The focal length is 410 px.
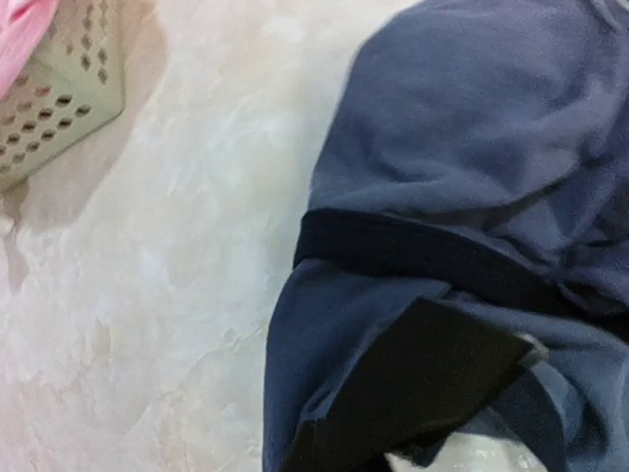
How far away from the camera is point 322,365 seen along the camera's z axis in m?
0.133

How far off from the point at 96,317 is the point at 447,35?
212mm

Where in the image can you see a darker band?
(434, 257)

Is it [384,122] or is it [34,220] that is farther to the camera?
[34,220]

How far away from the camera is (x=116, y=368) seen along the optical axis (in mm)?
184

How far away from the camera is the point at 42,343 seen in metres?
0.200

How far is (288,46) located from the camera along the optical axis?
7.47 inches

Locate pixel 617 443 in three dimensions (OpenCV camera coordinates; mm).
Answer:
(101, 72, 99)

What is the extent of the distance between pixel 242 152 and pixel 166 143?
0.149ft

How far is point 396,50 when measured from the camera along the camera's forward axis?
141 mm

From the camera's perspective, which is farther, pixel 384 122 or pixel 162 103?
pixel 162 103

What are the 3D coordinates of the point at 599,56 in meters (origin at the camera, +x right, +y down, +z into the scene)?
(0.123, -0.078, 0.134)

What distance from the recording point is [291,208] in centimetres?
17.4

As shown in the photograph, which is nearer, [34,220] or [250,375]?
[250,375]

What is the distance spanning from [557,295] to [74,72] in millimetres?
234

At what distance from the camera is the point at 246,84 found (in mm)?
191

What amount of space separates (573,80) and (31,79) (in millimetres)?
236

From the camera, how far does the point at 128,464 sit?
0.571 feet
